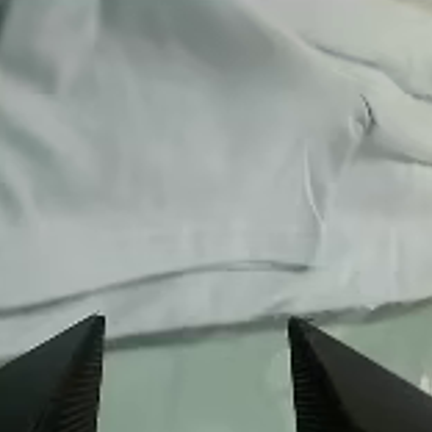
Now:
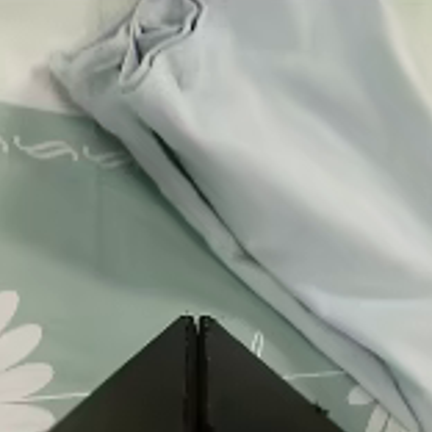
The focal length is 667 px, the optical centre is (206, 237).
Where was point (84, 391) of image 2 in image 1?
out of view
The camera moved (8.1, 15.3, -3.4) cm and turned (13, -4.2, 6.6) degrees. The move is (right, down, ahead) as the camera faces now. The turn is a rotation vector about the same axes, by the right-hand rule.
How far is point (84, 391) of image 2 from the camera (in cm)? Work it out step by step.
In image 1: out of view, so can't triangulate
Estimated depth ≈ 31.5 cm
